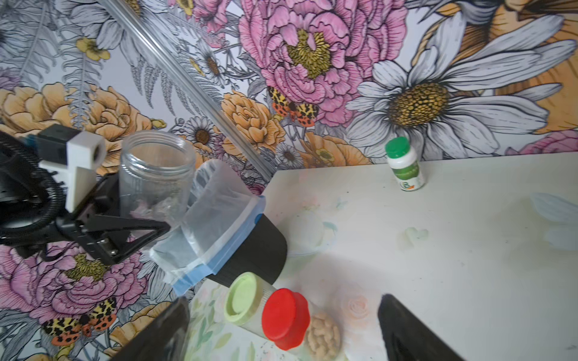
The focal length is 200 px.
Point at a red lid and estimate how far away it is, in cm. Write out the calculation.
Pixel: (286, 319)
Edge pixels: (263, 311), (307, 327)
Size in the image = √((307 - 263)² + (327 - 311)²) = 47 px
Actual size ≈ 6.8 cm
Depth = focal length · actual size / size in the image = 200 · 6.8 / 47 = 28.9 cm
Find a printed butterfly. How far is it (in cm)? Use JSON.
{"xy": [65, 327], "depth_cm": 55.4}
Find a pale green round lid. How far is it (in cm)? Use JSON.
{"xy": [245, 290], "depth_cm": 35.8}
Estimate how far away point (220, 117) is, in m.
0.776
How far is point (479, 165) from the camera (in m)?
0.366
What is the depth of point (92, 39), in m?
0.577
